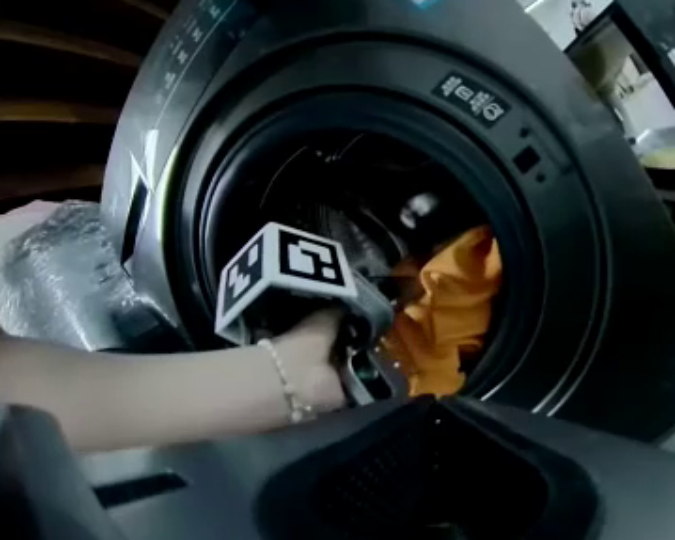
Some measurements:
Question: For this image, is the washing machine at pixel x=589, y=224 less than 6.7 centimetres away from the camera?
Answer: No.

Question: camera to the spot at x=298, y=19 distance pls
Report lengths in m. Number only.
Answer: 0.199

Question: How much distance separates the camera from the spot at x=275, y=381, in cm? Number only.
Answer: 18.3

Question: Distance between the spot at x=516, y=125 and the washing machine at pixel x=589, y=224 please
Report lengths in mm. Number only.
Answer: 106

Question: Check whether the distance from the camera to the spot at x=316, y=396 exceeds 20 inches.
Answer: No.

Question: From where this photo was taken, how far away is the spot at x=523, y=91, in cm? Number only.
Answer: 15.6

